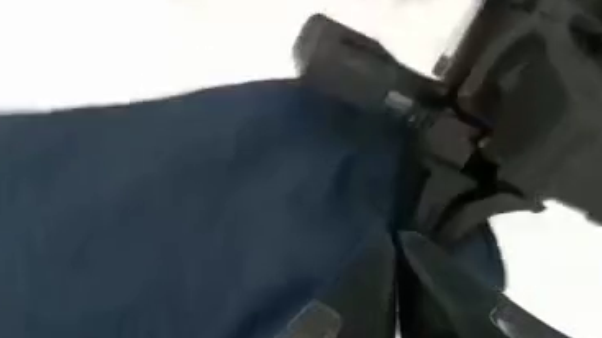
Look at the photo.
From the look of it, point (368, 135) is 316 mm from the camera.
Taking depth into account, point (212, 151) and point (133, 87) are 62 mm apart.
A string stretched from point (181, 219) to point (279, 192) would measure 52 mm.
Point (289, 235) and point (368, 135) sit about 83 mm from each other.
